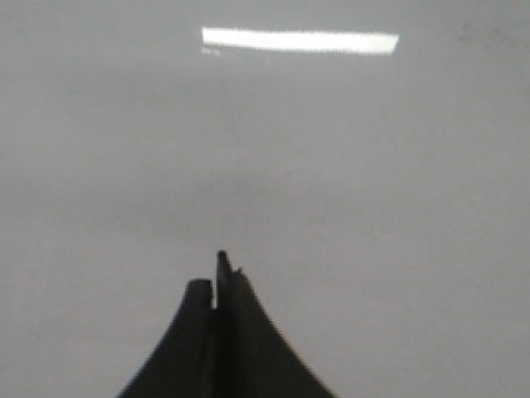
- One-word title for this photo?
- Emptiness
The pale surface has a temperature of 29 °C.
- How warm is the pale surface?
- The pale surface is at 29 °C.
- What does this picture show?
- A blurry view of a plain pale grey surface with a bright white strip near the top and dark, pointed gripper fingers at the bottom.
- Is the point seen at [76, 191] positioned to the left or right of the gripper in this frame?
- That's left.
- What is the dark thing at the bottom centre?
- The gripper's pointed fingers
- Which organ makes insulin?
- The pancreas
